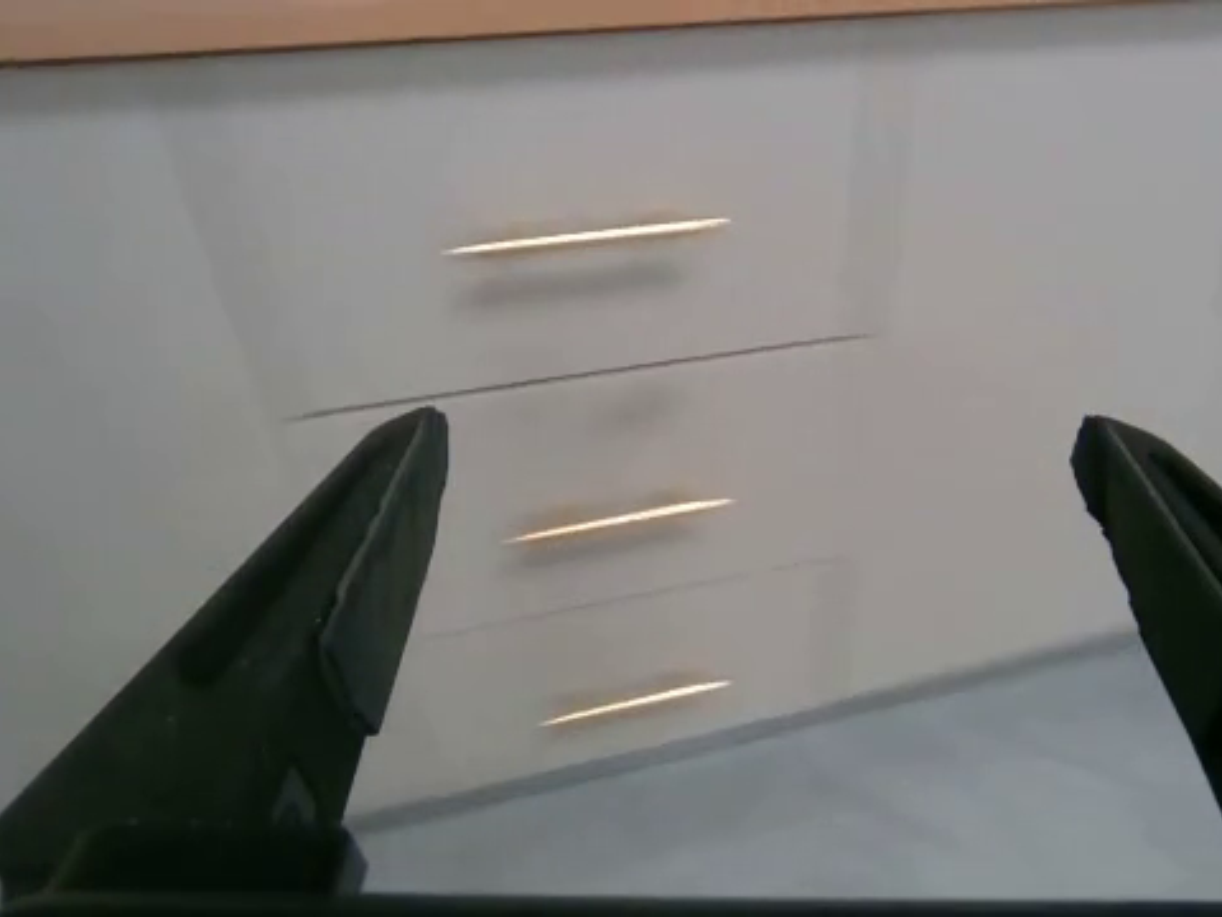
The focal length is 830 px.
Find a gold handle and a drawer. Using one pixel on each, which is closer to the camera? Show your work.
Gold handle: pixel (668, 227), depth ≈ 53.4 cm
Drawer: pixel (372, 156), depth ≈ 46.1 cm
Comparison: 46.1 < 53.4
Answer: drawer
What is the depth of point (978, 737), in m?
0.935
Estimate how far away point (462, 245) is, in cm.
50.5
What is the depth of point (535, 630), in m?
0.728
